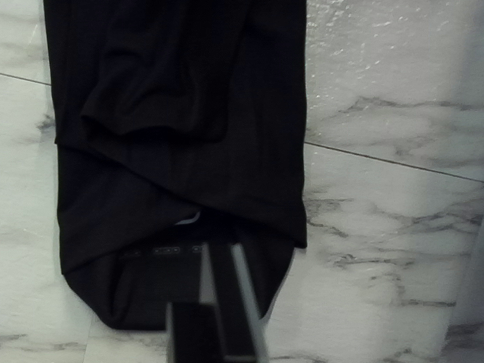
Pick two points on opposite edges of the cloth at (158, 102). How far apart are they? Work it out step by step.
Physical span ≈ 18.7 cm
Opposite edges: (53, 102), (304, 102)
Apparent span = 304 − 53 = 251 px
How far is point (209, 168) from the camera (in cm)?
52.7
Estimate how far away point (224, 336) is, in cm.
11.7
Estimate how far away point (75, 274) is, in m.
0.55
